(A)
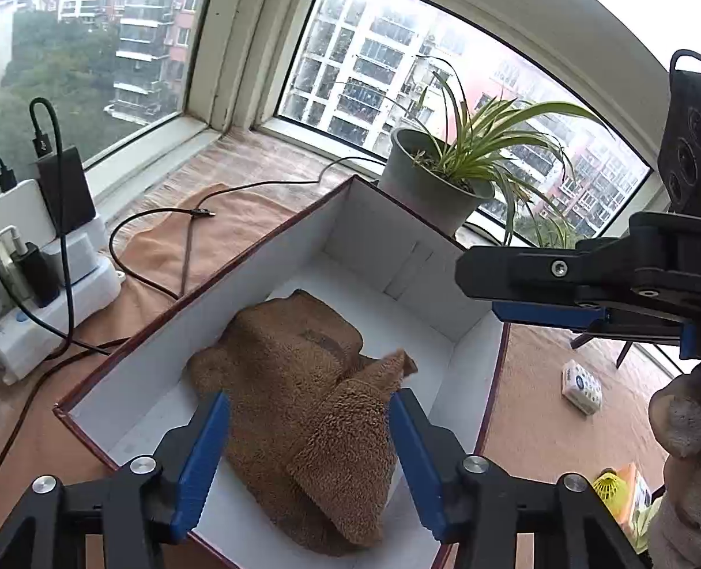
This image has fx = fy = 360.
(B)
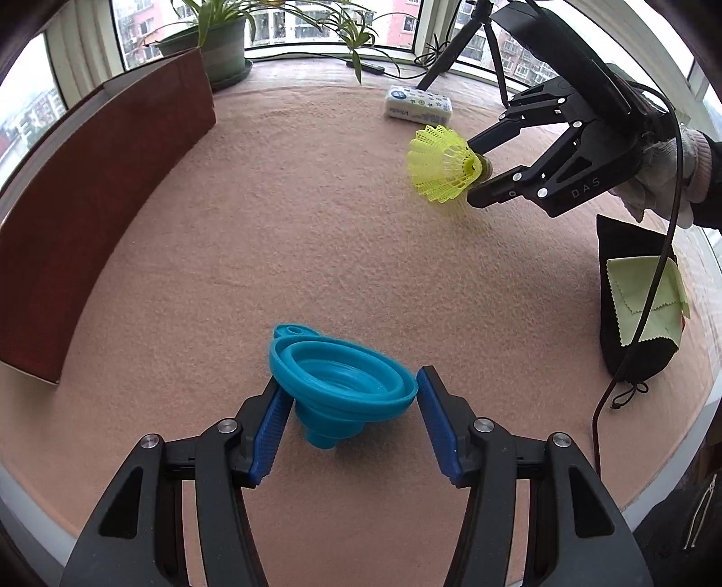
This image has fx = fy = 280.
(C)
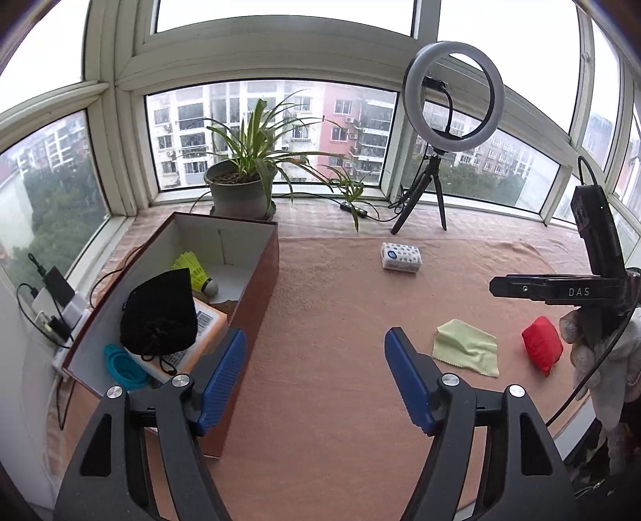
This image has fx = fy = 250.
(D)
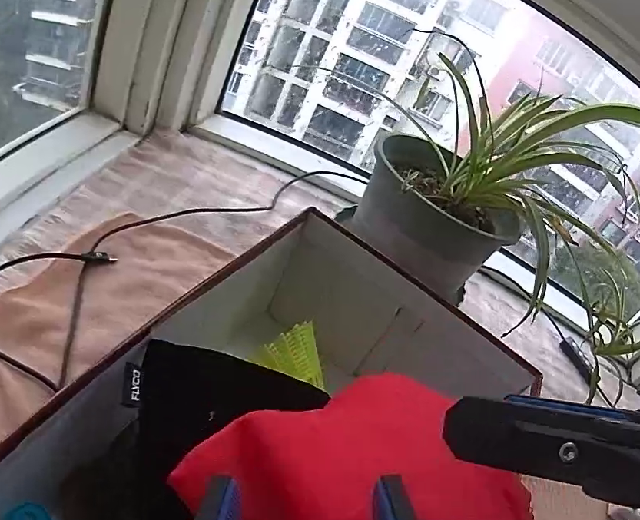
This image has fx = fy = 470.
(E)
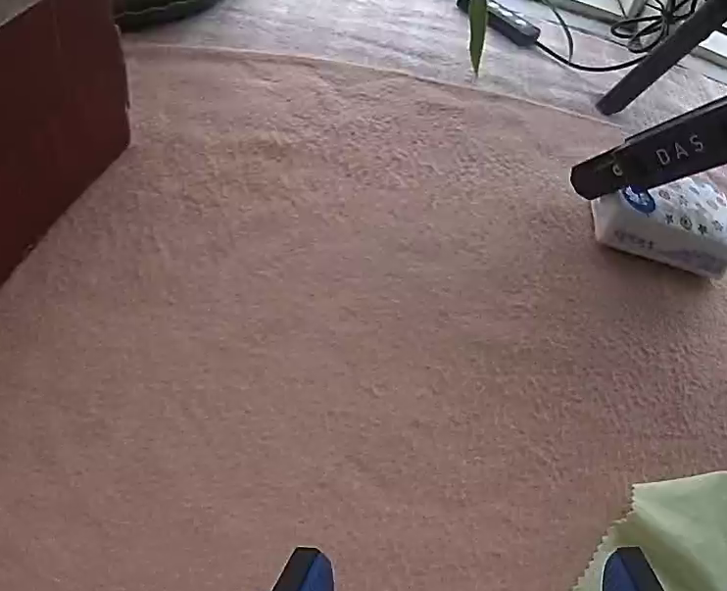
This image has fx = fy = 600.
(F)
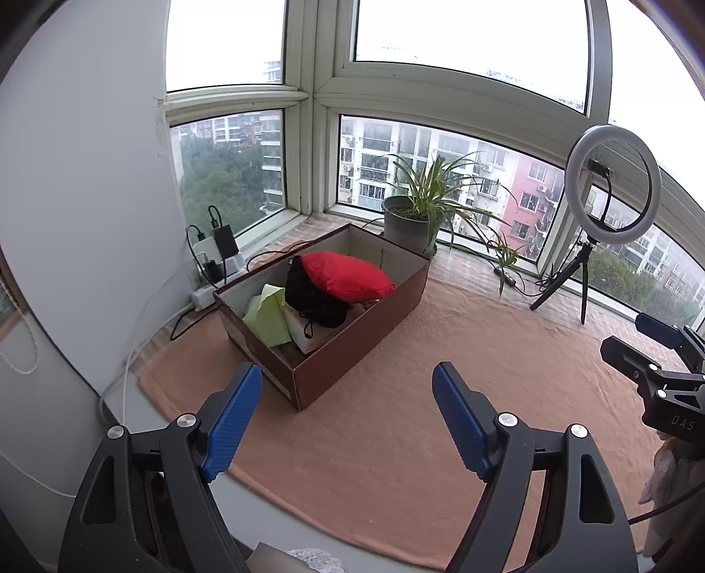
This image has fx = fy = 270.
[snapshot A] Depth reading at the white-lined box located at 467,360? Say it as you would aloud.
Thirty-one centimetres
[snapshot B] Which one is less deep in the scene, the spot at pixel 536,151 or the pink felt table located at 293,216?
The pink felt table located at 293,216
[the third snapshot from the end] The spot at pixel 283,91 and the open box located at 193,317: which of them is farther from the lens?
The spot at pixel 283,91
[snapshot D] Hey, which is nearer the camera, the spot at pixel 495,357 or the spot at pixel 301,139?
The spot at pixel 495,357
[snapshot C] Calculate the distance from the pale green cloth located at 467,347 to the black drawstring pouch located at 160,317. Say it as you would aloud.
Forty-three centimetres
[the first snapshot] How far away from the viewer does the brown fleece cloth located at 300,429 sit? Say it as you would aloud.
Twenty centimetres
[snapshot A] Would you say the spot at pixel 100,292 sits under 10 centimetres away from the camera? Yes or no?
No
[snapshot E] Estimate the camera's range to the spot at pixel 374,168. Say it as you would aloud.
Twenty-nine centimetres
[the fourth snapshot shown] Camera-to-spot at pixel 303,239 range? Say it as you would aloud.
Thirty-two centimetres
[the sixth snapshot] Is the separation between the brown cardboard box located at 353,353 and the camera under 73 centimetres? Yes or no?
Yes
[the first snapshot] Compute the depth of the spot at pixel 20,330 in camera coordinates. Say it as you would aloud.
Sixteen centimetres
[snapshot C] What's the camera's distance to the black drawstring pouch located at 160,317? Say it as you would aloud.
Twenty-one centimetres
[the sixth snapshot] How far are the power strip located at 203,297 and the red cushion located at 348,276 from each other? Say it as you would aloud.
Twenty-nine centimetres
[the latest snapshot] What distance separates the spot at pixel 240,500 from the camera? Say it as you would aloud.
Twenty-three centimetres
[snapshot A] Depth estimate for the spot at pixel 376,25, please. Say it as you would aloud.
Forty-three centimetres
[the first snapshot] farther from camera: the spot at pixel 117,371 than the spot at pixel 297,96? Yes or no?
No
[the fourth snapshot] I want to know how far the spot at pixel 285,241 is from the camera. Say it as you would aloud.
Thirty centimetres
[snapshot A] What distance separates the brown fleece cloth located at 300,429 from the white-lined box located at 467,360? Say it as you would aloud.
Eighteen centimetres
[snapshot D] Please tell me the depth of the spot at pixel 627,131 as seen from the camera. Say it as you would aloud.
Forty-five centimetres
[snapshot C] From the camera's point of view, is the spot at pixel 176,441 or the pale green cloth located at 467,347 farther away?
The pale green cloth located at 467,347
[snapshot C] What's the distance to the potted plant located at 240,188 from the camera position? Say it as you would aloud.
Forty-three centimetres
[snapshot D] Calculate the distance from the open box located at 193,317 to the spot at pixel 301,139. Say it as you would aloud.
Thirty-nine centimetres
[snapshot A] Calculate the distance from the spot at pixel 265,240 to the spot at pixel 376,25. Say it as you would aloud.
Forty-three centimetres
